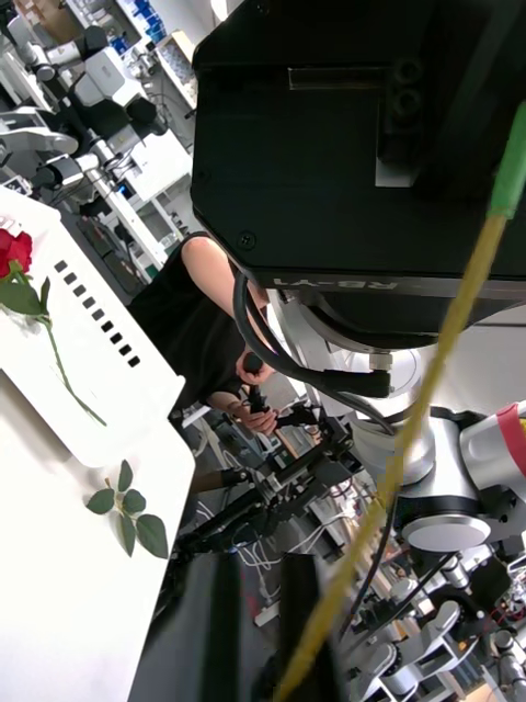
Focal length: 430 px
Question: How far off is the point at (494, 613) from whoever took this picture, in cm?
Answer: Approximately 182.0 centimetres.

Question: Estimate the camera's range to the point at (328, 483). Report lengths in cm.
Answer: About 88.8 centimetres from the camera.

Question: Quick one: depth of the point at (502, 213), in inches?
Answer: 2.8 inches from the camera.

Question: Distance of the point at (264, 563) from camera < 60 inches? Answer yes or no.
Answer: No.

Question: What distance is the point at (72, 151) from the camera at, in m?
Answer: About 1.993 metres from the camera.

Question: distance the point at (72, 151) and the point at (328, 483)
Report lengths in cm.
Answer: 192.7 centimetres

